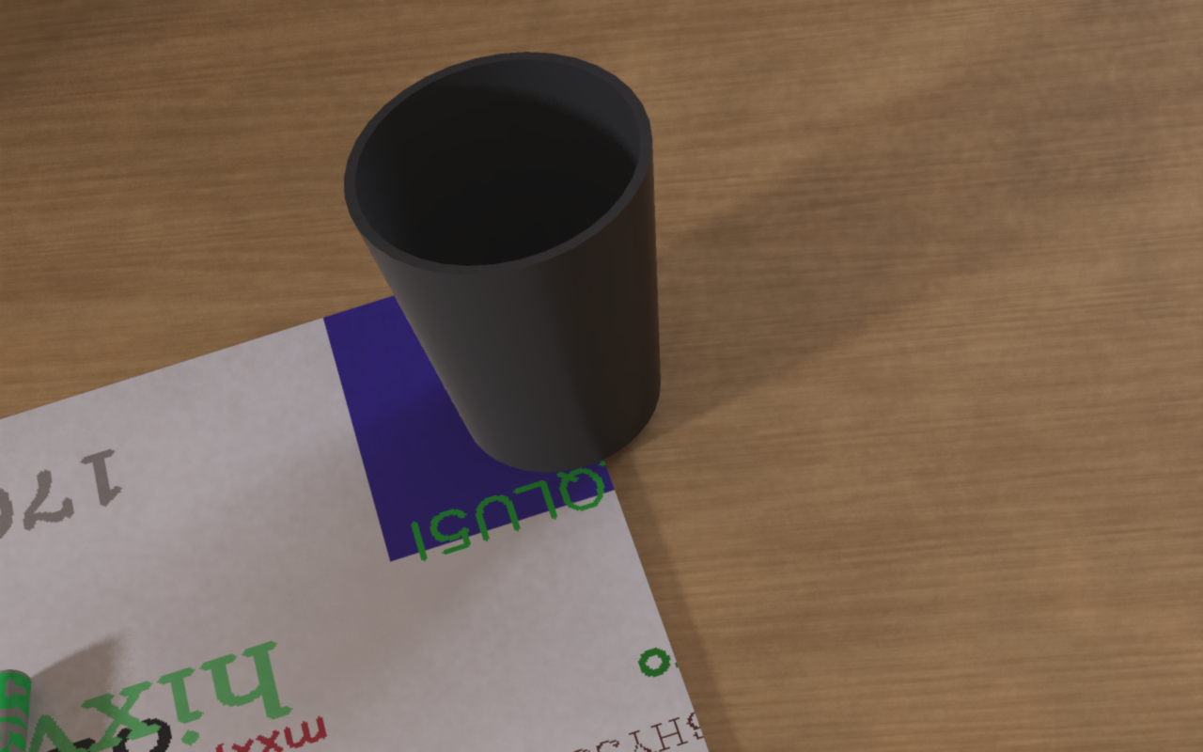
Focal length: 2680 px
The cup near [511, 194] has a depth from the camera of 73.5 centimeters.
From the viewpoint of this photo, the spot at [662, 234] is 78.9 centimeters away.
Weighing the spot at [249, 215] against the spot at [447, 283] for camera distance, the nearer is the spot at [447, 283].
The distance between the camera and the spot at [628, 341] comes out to 70.2 centimeters.
